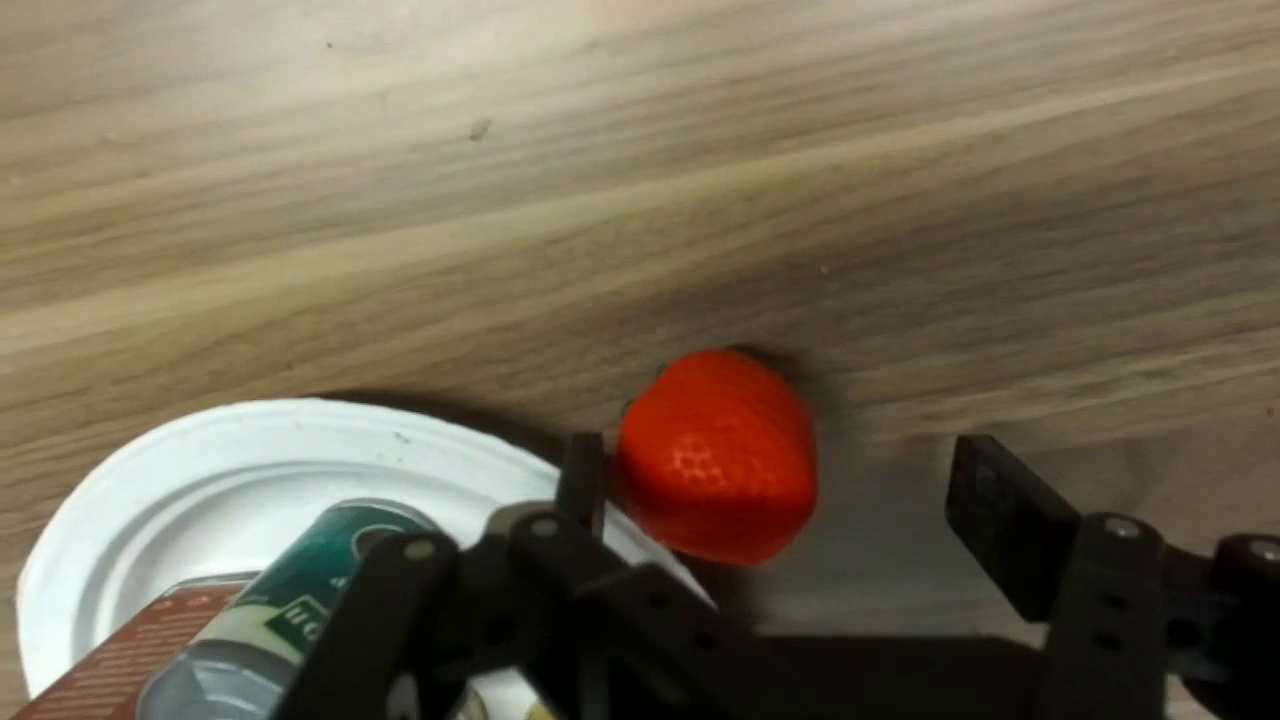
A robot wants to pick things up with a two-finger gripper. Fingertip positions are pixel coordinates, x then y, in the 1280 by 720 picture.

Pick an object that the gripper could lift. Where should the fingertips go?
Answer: [[584, 416], [855, 443]]

